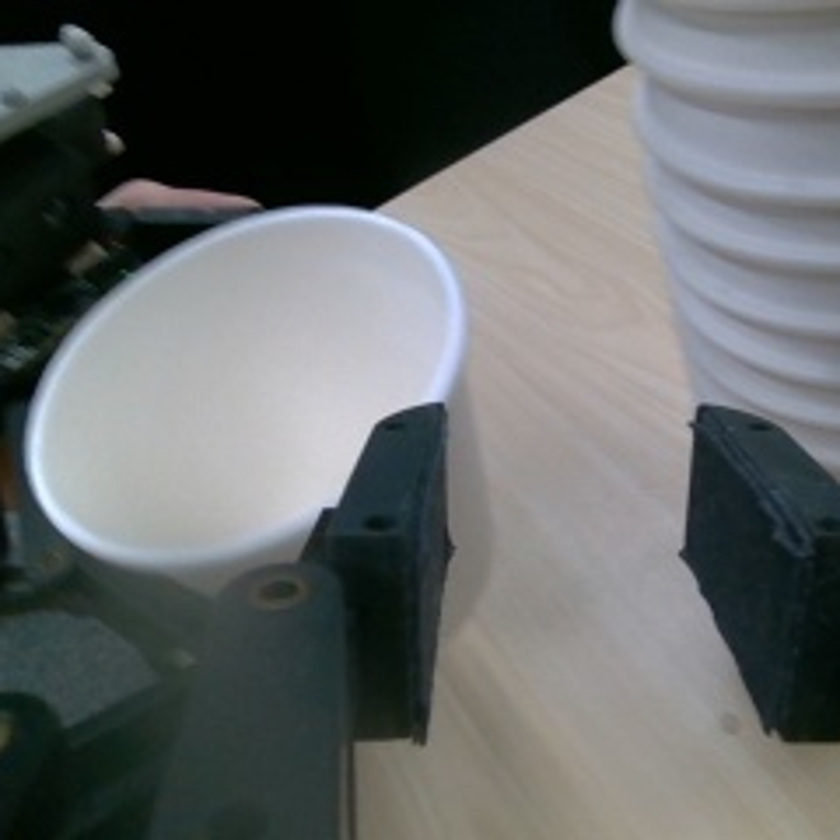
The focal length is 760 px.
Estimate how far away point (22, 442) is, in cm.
16.8
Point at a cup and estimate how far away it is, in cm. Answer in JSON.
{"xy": [285, 334], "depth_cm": 18.3}
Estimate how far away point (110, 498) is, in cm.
15.4
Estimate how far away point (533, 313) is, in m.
0.400
